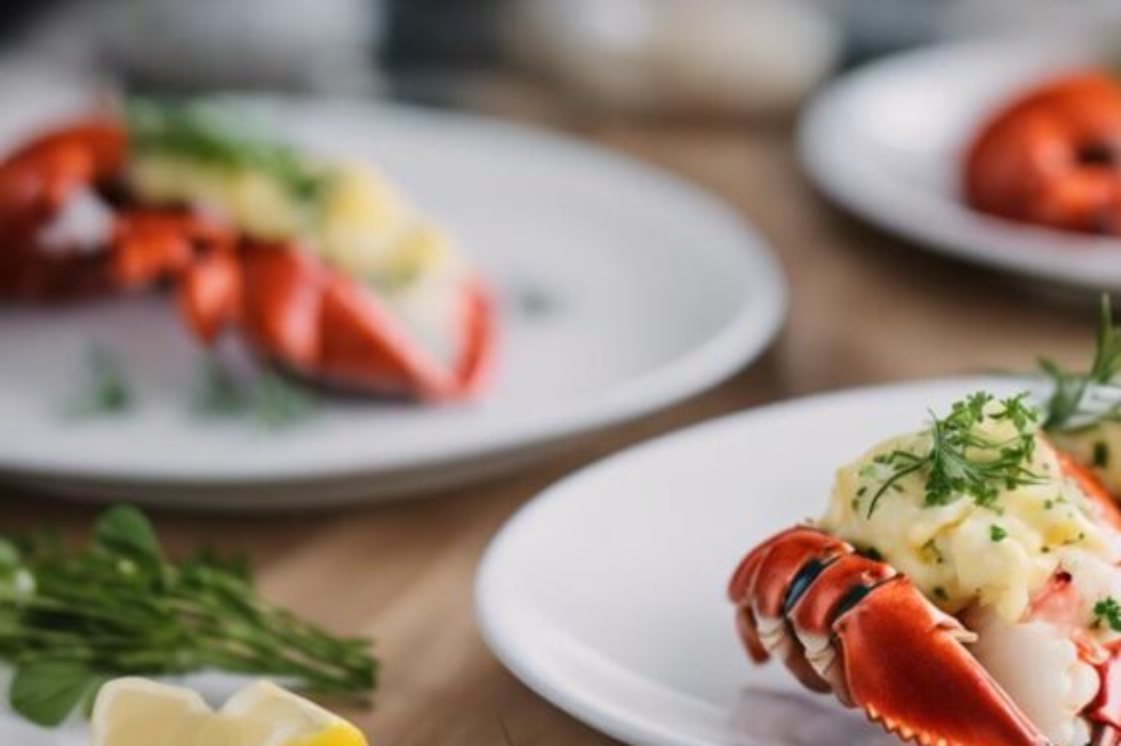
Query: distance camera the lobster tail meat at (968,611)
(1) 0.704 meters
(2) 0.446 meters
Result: (1)
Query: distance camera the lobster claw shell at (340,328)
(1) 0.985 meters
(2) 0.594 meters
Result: (1)
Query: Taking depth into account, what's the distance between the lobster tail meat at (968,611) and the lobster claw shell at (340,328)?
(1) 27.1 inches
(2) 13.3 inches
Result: (2)
